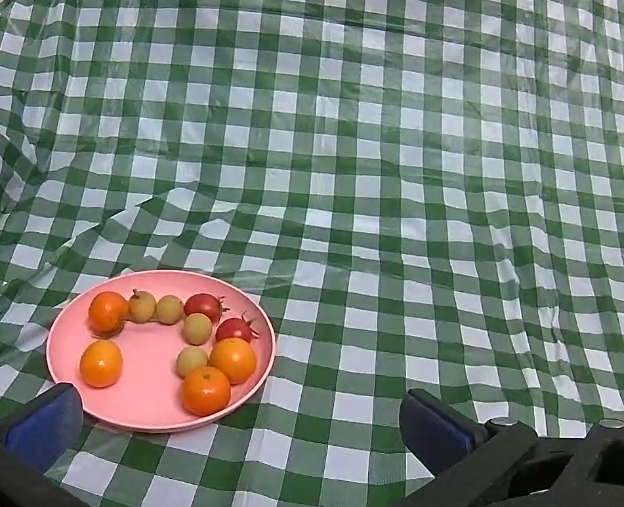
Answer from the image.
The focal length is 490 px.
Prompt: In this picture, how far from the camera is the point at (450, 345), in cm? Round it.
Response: 47 centimetres

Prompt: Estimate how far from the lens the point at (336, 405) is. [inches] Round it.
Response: 15 inches

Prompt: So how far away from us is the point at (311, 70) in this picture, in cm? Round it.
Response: 67 centimetres

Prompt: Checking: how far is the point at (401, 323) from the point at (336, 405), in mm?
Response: 132 millimetres

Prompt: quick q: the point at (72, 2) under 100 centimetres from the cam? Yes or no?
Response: yes

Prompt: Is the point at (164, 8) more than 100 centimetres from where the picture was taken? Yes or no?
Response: no

